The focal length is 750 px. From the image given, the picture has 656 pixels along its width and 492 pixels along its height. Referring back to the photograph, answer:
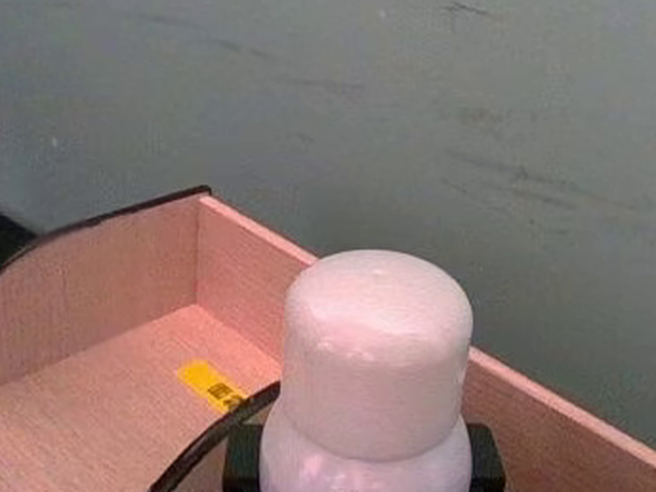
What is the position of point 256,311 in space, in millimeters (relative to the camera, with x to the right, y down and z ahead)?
(-29, 27, 312)

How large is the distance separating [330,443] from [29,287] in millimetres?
180

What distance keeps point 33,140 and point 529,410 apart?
408 millimetres

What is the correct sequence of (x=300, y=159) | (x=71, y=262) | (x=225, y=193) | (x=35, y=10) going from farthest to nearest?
(x=35, y=10) → (x=225, y=193) → (x=300, y=159) → (x=71, y=262)

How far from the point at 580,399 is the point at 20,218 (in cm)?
42.1

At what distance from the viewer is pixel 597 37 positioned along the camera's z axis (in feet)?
0.88

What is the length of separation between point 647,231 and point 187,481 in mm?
191

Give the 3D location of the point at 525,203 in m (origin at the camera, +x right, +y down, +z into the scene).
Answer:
(0.082, -0.018, 0.311)

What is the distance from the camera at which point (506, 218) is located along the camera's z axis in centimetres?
31.9

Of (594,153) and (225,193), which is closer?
(594,153)

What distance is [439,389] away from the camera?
12.7cm

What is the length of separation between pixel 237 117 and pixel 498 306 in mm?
164

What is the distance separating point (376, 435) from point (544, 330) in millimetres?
217

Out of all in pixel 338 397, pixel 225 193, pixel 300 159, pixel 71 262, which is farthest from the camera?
pixel 225 193

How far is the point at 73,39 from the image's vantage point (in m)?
0.45

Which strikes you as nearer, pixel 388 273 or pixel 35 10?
pixel 388 273

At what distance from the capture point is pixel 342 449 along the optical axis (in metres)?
0.13

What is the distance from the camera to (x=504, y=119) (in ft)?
0.99

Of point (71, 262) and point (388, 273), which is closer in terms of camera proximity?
point (388, 273)

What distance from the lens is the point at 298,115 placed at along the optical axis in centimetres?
36.6

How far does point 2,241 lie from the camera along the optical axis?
1.737 ft

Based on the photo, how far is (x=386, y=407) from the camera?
0.12 metres

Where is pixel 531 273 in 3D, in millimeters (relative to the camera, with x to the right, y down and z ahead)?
(87, 12, 321)
